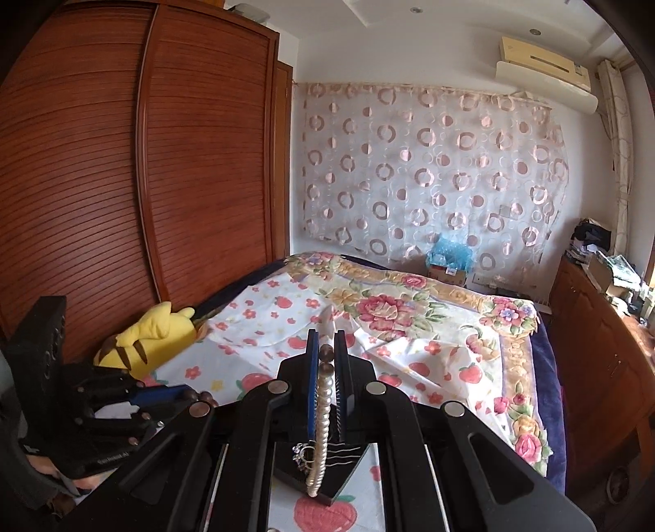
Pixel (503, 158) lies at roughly 135.0 cm from the camera.
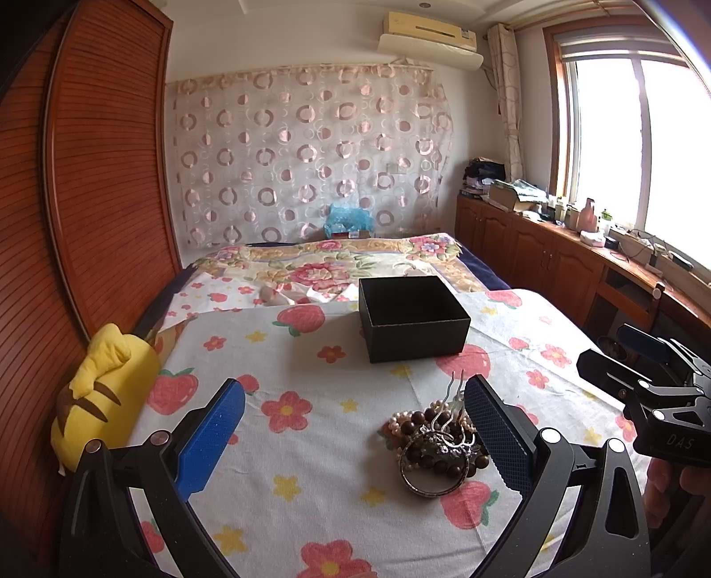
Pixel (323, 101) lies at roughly 163.5 cm from the camera.
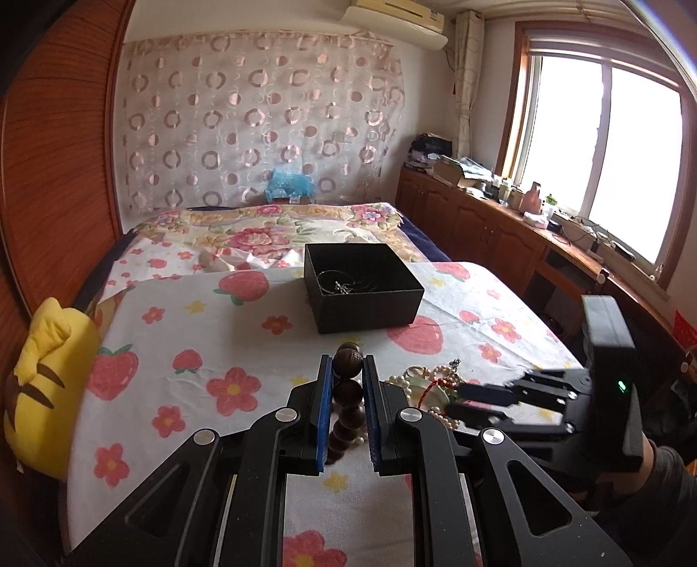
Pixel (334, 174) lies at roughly 202.6 cm from the camera.
